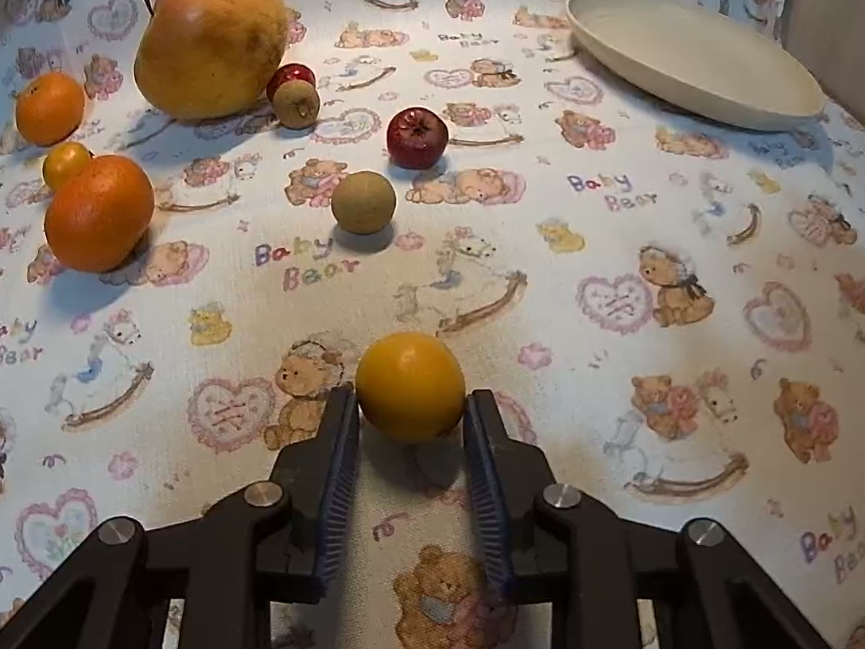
(1) If the cream plate at (694, 60) is the reference, is the small yellow-orange citrus fruit at (409, 386) farther from the camera or closer?
Solution: Closer
(2) In image coordinates, is the cream plate at (694, 60) located right or left of the small yellow-orange citrus fruit at (409, 386)?
Solution: Right
(3) Would you say the small yellow-orange citrus fruit at (409, 386) is wider than 60 millimeters?
Solution: No
(4) Compared to the cream plate at (694, 60), is the small yellow-orange citrus fruit at (409, 386) down or up on screen?
Solution: Down
